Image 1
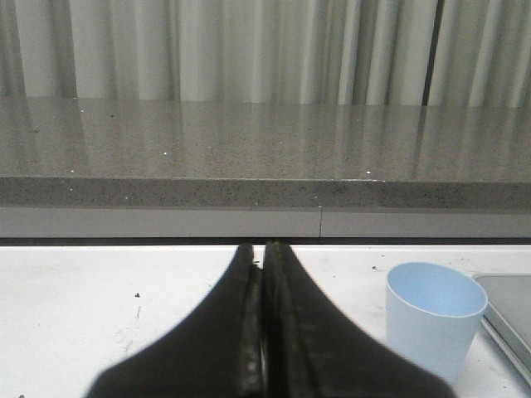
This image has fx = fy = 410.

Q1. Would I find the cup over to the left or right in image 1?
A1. Right

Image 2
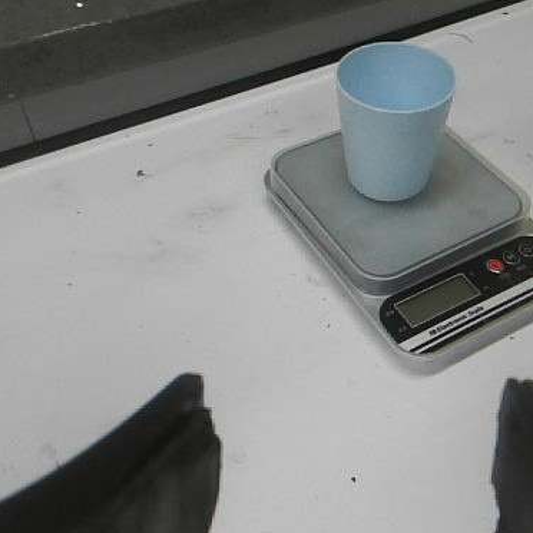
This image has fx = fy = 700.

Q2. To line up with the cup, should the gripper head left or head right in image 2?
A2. Right

